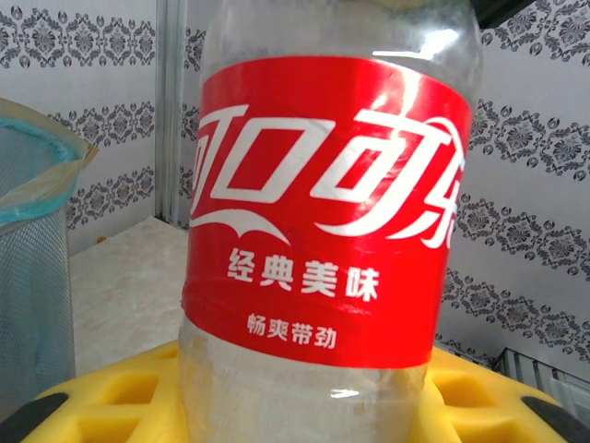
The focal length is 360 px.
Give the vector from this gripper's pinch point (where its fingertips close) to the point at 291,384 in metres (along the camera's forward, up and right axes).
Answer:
(-0.039, 0.010, 0.000)

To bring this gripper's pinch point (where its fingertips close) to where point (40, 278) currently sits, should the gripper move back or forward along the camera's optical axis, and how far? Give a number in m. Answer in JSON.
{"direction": "forward", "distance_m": 0.186}

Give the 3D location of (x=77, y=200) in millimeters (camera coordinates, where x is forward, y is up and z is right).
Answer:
(619, 41, -363)

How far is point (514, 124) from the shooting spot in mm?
491

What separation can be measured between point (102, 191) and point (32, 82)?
8.61 inches

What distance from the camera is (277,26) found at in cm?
5.9

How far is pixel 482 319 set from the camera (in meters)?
0.619

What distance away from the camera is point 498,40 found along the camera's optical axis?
46.4 cm

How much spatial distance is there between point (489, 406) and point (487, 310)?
63.4 cm

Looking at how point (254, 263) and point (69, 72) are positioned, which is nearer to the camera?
point (254, 263)

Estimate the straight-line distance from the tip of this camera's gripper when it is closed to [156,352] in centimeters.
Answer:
3.4

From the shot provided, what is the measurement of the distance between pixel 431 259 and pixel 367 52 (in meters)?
0.035

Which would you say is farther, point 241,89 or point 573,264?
point 573,264

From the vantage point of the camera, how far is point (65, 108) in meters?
0.540

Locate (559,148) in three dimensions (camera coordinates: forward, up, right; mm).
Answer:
(481, 102, 362)

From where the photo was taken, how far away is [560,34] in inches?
17.20

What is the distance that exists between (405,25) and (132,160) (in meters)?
0.723

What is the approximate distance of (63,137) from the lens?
0.327 m

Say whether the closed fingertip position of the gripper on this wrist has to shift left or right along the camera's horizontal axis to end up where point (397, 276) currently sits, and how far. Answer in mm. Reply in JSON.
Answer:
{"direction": "right", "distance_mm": 16}

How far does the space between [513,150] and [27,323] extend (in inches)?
23.42

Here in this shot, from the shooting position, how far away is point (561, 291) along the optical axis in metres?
0.548

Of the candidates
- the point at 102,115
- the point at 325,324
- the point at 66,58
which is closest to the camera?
the point at 325,324

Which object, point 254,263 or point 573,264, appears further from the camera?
point 573,264

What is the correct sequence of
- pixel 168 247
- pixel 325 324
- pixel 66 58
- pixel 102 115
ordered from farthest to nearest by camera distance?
pixel 168 247
pixel 102 115
pixel 66 58
pixel 325 324

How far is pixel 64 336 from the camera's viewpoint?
348 millimetres

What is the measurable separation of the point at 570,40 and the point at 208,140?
0.553 m

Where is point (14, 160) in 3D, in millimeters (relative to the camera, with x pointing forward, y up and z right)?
(352, 63, -270)
